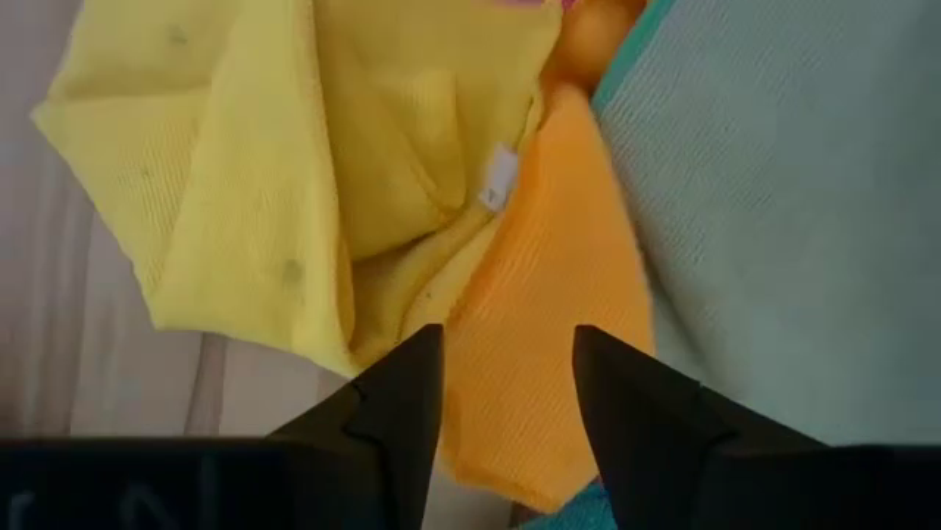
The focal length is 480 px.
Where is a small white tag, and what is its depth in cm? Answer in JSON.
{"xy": [505, 162], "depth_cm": 16.5}
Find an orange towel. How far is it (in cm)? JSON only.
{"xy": [556, 278], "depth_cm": 13.9}
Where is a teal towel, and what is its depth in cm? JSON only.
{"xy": [769, 96], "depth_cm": 14.4}
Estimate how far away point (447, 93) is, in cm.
16.4
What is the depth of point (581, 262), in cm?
14.0
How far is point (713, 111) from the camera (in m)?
0.144
